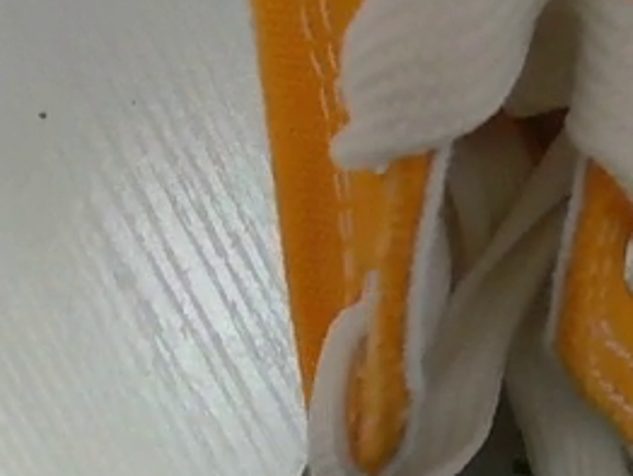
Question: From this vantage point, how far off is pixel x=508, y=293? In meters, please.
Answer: 0.098 m

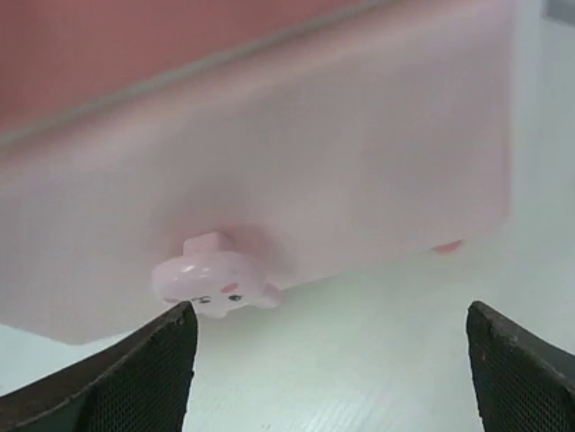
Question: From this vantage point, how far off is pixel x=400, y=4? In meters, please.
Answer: 0.178 m

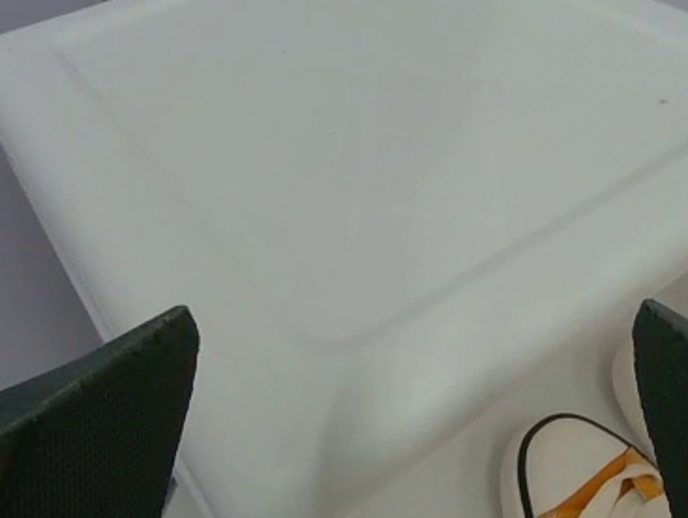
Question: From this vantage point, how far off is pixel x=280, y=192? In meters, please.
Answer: 0.313 m

